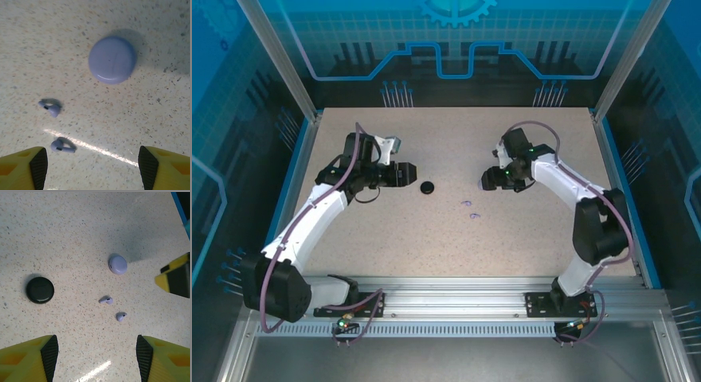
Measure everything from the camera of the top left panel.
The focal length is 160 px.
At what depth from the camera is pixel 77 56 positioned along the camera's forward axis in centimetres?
18.5

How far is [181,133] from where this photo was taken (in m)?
0.164

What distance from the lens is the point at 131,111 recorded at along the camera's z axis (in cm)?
17.5

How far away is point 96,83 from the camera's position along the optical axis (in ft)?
0.599

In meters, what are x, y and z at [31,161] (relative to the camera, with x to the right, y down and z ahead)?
(-0.029, 0.031, 0.070)

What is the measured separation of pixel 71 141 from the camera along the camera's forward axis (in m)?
0.203

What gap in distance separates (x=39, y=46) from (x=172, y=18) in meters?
0.155

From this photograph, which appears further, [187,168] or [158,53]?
[158,53]

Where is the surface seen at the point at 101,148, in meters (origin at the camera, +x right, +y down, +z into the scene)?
(0.008, 0.066, 0.192)

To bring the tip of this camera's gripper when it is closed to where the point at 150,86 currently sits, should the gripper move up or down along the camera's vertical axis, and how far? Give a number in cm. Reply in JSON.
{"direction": "up", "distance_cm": 4.4}

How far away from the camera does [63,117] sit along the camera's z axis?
20.1 centimetres

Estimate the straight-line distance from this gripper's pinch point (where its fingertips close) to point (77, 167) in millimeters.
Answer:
131

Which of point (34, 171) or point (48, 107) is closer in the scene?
point (34, 171)

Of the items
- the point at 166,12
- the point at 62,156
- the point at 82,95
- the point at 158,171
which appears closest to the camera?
the point at 158,171

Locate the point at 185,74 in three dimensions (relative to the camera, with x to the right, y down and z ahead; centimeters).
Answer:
(9.0, -2.0, 15.5)

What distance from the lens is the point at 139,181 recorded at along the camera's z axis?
18.4 centimetres

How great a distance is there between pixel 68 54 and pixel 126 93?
3.29 inches

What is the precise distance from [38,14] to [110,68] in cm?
12.0

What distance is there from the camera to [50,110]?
190 mm

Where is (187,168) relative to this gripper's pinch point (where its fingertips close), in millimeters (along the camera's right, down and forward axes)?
(42, -3, -23)

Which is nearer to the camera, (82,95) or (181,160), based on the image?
(181,160)

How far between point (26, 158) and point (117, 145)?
5.19 inches

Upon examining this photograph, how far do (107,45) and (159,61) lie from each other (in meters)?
0.056

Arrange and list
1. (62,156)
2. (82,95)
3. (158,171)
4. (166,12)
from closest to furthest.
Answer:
(158,171)
(166,12)
(82,95)
(62,156)

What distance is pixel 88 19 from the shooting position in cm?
17.5

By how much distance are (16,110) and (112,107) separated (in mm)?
142

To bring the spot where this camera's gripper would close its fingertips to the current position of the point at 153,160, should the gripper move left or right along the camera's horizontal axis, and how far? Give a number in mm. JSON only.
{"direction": "right", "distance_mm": 29}
